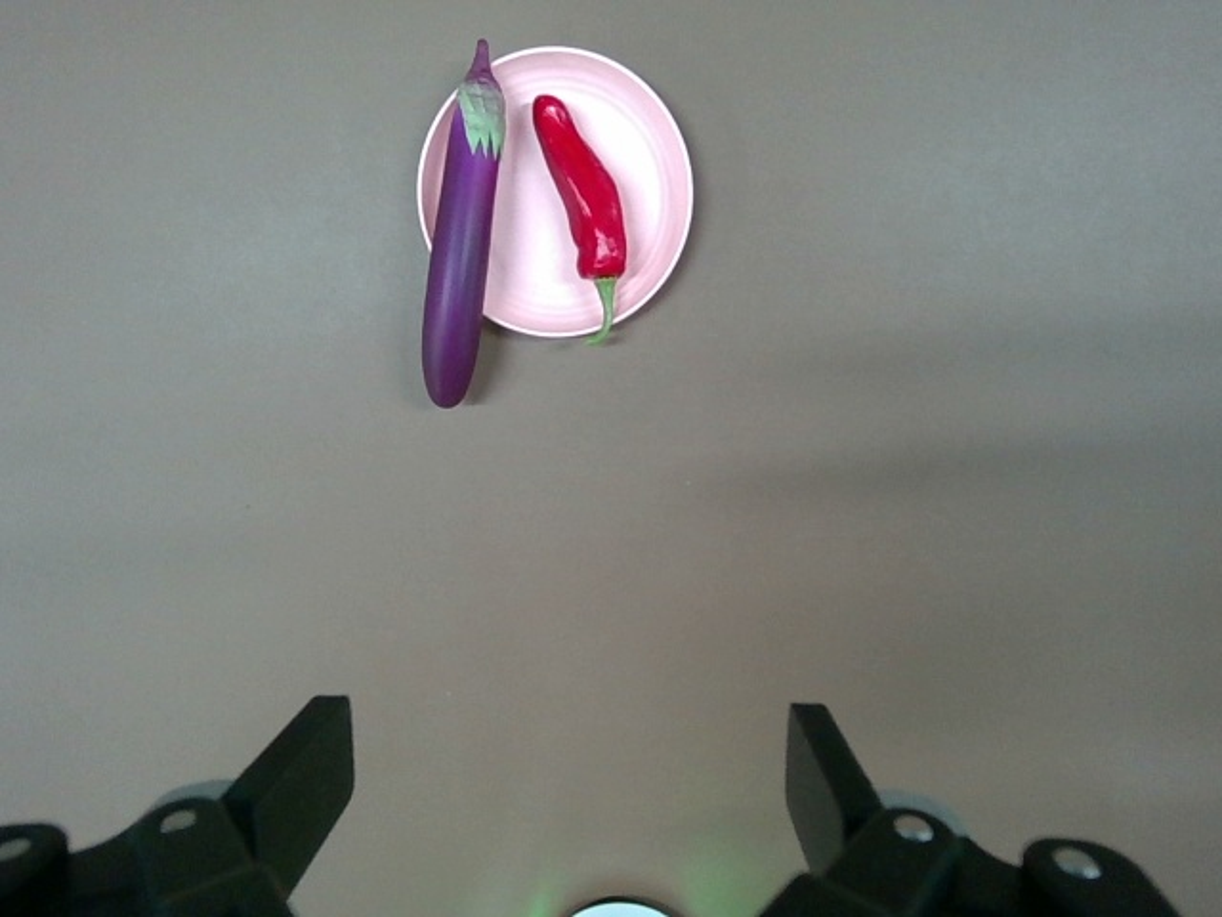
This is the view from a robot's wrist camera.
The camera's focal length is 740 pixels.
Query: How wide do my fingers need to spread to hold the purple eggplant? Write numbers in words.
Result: four centimetres
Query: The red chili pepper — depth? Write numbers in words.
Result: fifty-one centimetres
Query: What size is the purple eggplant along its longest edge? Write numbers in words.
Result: twenty-five centimetres
